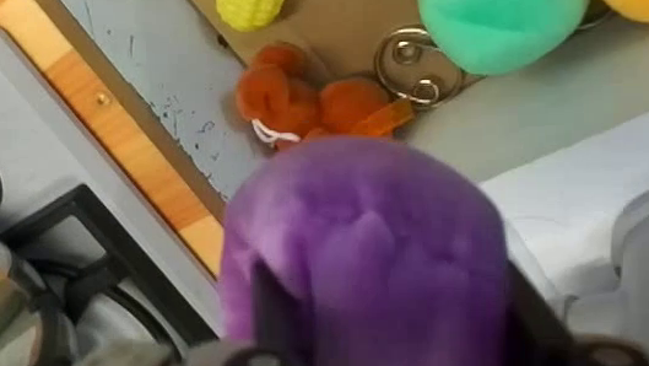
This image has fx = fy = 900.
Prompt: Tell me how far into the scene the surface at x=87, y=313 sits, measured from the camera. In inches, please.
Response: Approx. 16.6 in.

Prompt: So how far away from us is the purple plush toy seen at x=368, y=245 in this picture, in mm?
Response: Approx. 158 mm.

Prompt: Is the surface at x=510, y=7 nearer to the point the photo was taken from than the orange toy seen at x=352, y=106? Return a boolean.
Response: True

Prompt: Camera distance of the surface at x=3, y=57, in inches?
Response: Approx. 15.0 in.

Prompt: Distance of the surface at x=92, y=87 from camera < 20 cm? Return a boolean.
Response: False

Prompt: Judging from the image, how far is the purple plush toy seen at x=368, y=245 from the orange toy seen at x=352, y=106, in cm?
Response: Approx. 28.0 cm.

